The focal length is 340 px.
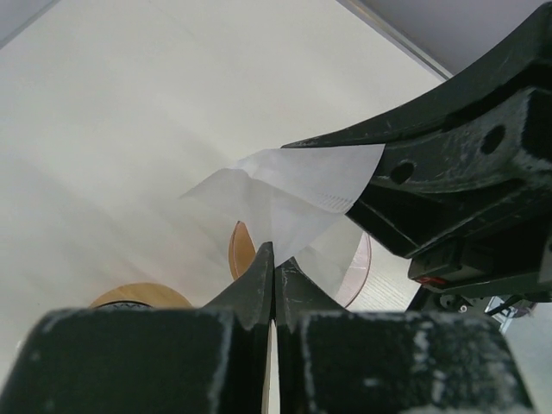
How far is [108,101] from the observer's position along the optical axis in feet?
1.60

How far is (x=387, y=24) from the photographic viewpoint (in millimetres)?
610

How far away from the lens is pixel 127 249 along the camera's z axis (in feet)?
1.48

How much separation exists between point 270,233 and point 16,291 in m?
0.45

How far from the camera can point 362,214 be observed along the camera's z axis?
0.499 feet

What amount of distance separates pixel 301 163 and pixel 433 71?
1.815 feet

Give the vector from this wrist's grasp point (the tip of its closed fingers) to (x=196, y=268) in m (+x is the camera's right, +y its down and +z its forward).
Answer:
(-0.110, 0.067, 0.308)

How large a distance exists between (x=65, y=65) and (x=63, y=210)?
21.5 centimetres

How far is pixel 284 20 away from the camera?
0.56 meters

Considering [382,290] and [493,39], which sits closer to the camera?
[382,290]

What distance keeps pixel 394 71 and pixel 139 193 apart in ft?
1.49

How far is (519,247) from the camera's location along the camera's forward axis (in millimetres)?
109

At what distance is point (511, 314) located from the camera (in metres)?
0.51

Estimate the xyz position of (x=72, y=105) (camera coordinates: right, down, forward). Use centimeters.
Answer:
(-29.5, -14.4, 48.0)

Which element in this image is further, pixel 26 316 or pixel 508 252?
pixel 26 316

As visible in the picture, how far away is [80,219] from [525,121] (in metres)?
0.49

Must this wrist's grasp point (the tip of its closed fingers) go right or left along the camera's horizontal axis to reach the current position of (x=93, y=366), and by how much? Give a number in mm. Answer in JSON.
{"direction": "left", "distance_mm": 16}

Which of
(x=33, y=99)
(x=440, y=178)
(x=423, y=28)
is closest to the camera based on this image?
(x=440, y=178)

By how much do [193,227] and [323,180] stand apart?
363 millimetres

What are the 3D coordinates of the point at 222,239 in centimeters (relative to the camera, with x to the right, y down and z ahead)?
(-7.9, 4.6, 47.0)

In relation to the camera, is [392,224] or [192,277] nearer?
[392,224]

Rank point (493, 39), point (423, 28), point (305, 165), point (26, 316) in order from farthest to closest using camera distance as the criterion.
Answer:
1. point (423, 28)
2. point (493, 39)
3. point (26, 316)
4. point (305, 165)

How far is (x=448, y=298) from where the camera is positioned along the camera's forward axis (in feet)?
1.60

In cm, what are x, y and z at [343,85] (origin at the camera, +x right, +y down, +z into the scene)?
(10.5, -19.5, 54.7)

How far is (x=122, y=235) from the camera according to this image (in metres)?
0.45

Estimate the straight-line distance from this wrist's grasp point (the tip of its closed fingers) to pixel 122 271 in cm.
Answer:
36.5

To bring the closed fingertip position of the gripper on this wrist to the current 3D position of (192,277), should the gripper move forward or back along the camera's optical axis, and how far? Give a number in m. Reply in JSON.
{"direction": "forward", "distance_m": 0.305}
